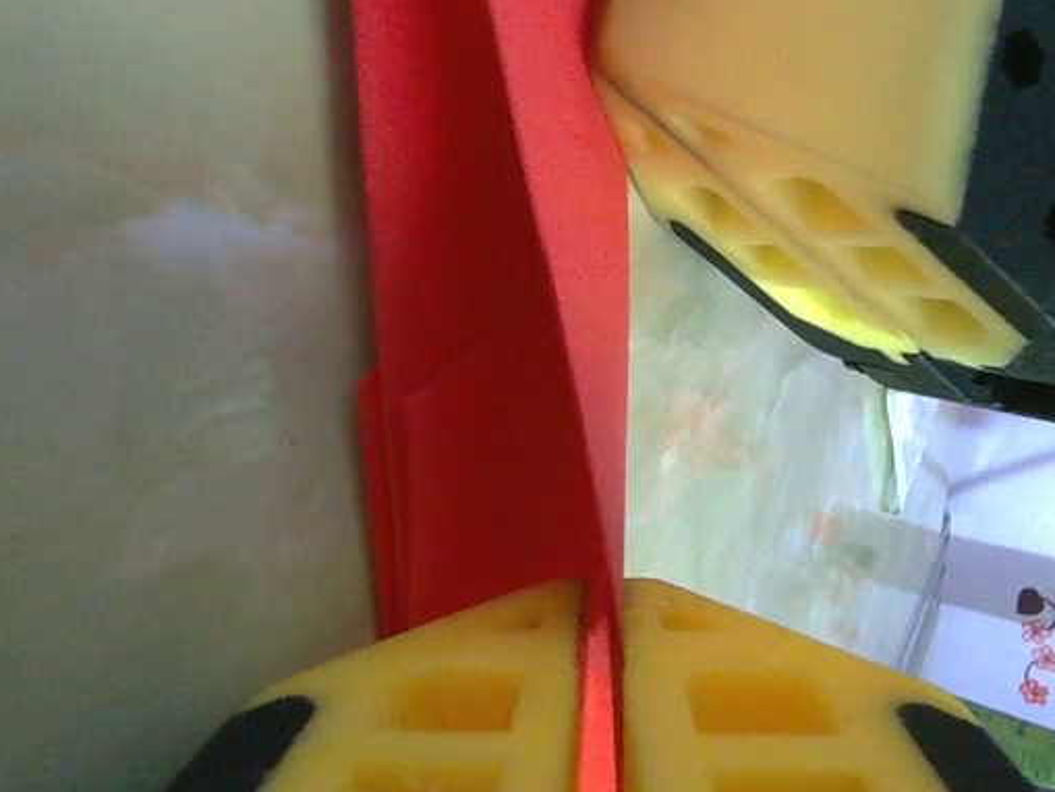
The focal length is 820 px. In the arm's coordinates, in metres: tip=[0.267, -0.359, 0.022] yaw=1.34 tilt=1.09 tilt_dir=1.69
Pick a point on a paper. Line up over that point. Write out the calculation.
Paper: pixel (488, 231)
Where the gripper would land: (600, 567)
Gap right in the image ≈ -0.011 m
Gap up in the image ≈ 0.039 m
Image right, in the arm's axes = (cos(yaw), sin(yaw)) = (cos(1.34), sin(1.34)) = (0.229, 0.973)
Image up, in the arm's axes = (-sin(yaw), cos(yaw)) = (-0.973, 0.229)
Move = gap right × image right + gap up × image up = -0.011 × (0.229, 0.973) + 0.039 × (-0.973, 0.229) = (-0.040, -0.002) m
Target = tip + move = (0.267, -0.359) + (-0.040, -0.002) = (0.227, -0.361) m
Distance to move = √((-0.040)² + (-0.002)²) = 0.040 m
Lined up to begin with (within 0.02 m)? 0.040 ≥ 0.02, so no
